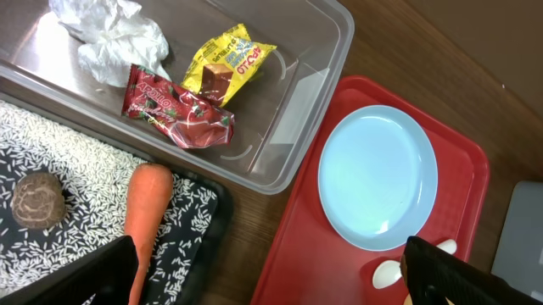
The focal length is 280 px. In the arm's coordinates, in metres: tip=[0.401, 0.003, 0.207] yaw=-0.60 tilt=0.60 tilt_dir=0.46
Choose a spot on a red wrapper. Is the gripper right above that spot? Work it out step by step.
Red wrapper: pixel (197, 123)
Where the gripper would land: (209, 194)
Gap right in the picture ≈ -0.016 m
Gap up in the picture ≈ 0.071 m
Picture right, in the arm's axes = (cos(yaw), sin(yaw)) = (cos(-0.60), sin(-0.60)) = (0.825, -0.565)
Picture up, in the arm's axes = (-sin(yaw), cos(yaw)) = (0.565, 0.825)
Move = gap right × picture right + gap up × picture up = -0.016 × (0.825, -0.565) + 0.071 × (0.565, 0.825) = (0.027, 0.068) m
Target = tip + move = (0.401, 0.003) + (0.027, 0.068) = (0.428, 0.071) m
Length of the move = √(0.027² + 0.068²) = 0.073 m
Lined up (within 0.02 m)? 0.073 ≥ 0.02, so no
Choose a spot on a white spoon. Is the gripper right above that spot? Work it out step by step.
White spoon: pixel (387, 274)
Where the gripper would land: (209, 194)
Gap right in the picture ≈ 0.229 m
Gap up in the picture ≈ -0.110 m
Picture right, in the arm's axes = (cos(yaw), sin(yaw)) = (cos(-0.60), sin(-0.60)) = (0.825, -0.565)
Picture up, in the arm's axes = (-sin(yaw), cos(yaw)) = (0.565, 0.825)
Move = gap right × picture right + gap up × picture up = 0.229 × (0.825, -0.565) + (-0.110) × (0.565, 0.825) = (0.127, -0.220) m
Target = tip + move = (0.401, 0.003) + (0.127, -0.220) = (0.528, -0.217) m
Length of the move = √(0.127² + (-0.220)²) = 0.254 m
Lined up (within 0.02 m)? 0.254 ≥ 0.02, so no
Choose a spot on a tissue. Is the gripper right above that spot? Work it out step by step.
Tissue: pixel (121, 35)
Where the gripper would land: (209, 194)
Gap right in the picture ≈ -0.083 m
Gap up in the picture ≈ 0.148 m
Picture right, in the arm's axes = (cos(yaw), sin(yaw)) = (cos(-0.60), sin(-0.60)) = (0.825, -0.565)
Picture up, in the arm's axes = (-sin(yaw), cos(yaw)) = (0.565, 0.825)
Move = gap right × picture right + gap up × picture up = -0.083 × (0.825, -0.565) + 0.148 × (0.565, 0.825) = (0.015, 0.169) m
Target = tip + move = (0.401, 0.003) + (0.015, 0.169) = (0.416, 0.172) m
Length of the move = √(0.015² + 0.169²) = 0.170 m
Lined up (within 0.02 m)? 0.170 ≥ 0.02, so no
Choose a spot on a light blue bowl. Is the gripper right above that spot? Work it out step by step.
Light blue bowl: pixel (377, 166)
Where the gripper would land: (209, 194)
Gap right in the picture ≈ 0.223 m
Gap up in the picture ≈ 0.032 m
Picture right, in the arm's axes = (cos(yaw), sin(yaw)) = (cos(-0.60), sin(-0.60)) = (0.825, -0.565)
Picture up, in the arm's axes = (-sin(yaw), cos(yaw)) = (0.565, 0.825)
Move = gap right × picture right + gap up × picture up = 0.223 × (0.825, -0.565) + 0.032 × (0.565, 0.825) = (0.202, -0.100) m
Target = tip + move = (0.401, 0.003) + (0.202, -0.100) = (0.603, -0.097) m
Length of the move = √(0.202² + (-0.100)²) = 0.225 m
Lined up (within 0.02 m)? 0.225 ≥ 0.02, so no
